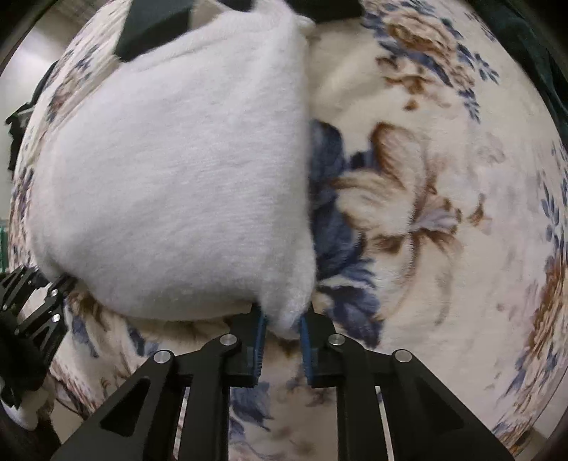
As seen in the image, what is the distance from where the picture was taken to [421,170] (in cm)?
12.4

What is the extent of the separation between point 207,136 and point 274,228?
0.054m

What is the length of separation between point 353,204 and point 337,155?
35 mm

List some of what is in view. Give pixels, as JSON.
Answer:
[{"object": "floral fleece blanket", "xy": [443, 212]}, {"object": "dark green fabric", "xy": [533, 53]}]

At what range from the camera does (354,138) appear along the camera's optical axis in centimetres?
13.2

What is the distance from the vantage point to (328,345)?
6.9cm

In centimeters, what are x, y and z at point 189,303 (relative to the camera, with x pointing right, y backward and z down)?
(-5.1, -9.6, 3.2)

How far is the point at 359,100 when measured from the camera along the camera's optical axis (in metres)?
0.134

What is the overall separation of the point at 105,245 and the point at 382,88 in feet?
0.743

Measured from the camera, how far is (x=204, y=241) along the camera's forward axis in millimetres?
85

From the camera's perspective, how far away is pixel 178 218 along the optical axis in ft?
0.281

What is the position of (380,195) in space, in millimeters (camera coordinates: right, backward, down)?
(58, -126, -28)

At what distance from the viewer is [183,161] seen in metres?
0.086

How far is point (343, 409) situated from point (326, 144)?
144 mm

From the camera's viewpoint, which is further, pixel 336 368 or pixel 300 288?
pixel 300 288

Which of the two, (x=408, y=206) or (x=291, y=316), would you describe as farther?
(x=408, y=206)

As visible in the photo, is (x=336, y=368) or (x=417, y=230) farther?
(x=417, y=230)

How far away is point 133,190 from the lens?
87 millimetres
